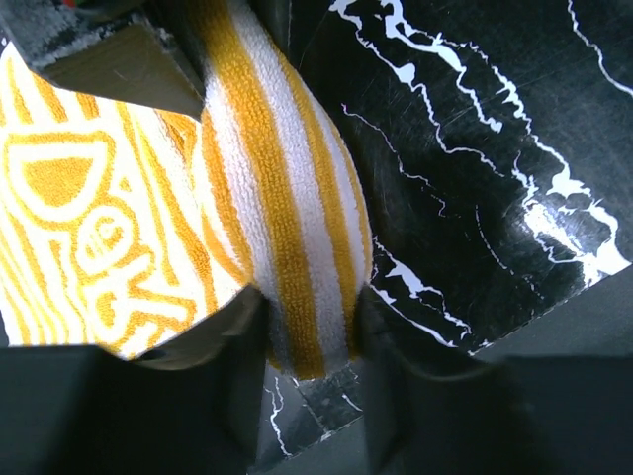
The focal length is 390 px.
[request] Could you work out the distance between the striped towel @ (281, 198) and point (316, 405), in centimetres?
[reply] 11.7 centimetres
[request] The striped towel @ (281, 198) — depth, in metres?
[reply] 0.110 metres
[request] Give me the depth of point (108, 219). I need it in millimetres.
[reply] 182 millimetres
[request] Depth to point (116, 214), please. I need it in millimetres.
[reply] 181 millimetres
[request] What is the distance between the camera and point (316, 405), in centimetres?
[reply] 18.4 centimetres
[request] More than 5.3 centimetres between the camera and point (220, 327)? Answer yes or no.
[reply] yes
